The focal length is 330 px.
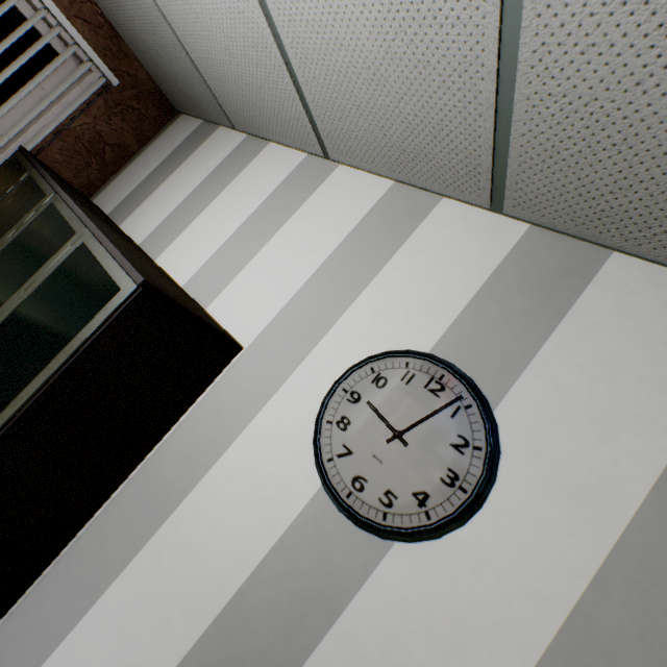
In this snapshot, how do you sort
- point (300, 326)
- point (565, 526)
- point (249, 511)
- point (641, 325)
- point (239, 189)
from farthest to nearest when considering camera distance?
point (239, 189)
point (300, 326)
point (249, 511)
point (641, 325)
point (565, 526)

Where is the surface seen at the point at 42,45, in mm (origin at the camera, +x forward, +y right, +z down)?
(2160, -1887, -1867)

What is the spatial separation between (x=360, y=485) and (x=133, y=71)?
135 inches

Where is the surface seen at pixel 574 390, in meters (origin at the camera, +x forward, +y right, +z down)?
(0.99, 0.72, 0.17)

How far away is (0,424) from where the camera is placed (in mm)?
978

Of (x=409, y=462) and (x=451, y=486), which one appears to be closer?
(x=451, y=486)

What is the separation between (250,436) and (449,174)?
1.31m

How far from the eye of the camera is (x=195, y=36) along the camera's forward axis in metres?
1.80

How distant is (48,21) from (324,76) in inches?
90.0

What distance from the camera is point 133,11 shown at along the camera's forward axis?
6.70 ft

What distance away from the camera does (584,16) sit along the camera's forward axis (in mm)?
713

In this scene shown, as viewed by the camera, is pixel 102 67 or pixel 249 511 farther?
pixel 102 67

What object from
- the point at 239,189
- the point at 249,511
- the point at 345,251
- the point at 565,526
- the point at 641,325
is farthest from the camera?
the point at 239,189

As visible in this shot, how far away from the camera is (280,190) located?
1939mm

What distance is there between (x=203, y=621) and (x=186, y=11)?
8.64 ft

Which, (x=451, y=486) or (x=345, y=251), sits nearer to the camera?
(x=451, y=486)

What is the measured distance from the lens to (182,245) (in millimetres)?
2047

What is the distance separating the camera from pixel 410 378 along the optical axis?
44.1 inches

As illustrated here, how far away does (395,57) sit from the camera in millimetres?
1092

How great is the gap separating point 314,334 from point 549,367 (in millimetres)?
850

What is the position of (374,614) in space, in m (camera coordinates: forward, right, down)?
(0.93, 0.11, 0.78)

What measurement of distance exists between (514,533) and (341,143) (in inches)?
68.3

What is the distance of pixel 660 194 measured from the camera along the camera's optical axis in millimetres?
884
